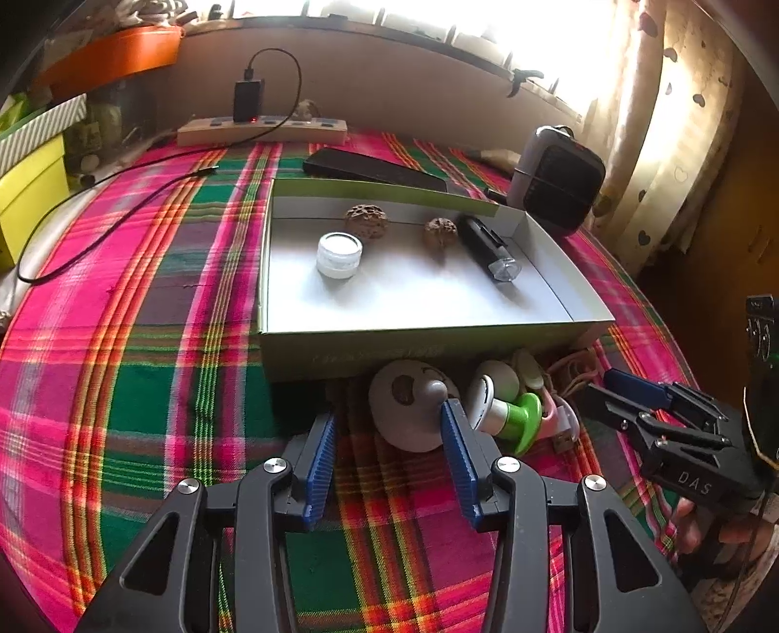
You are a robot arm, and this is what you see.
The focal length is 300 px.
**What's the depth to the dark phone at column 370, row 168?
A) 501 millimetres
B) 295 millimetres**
B)

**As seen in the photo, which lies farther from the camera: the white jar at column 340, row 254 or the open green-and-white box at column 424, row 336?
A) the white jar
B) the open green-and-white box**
A)

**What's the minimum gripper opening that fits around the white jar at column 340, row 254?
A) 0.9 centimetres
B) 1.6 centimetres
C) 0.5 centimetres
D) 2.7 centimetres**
D)

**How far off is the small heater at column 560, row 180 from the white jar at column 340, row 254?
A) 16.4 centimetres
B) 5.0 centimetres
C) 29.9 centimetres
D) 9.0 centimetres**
C)

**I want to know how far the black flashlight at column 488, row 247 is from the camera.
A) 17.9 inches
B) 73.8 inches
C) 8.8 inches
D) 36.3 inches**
C)

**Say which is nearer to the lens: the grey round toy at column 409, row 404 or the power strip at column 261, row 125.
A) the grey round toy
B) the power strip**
A)

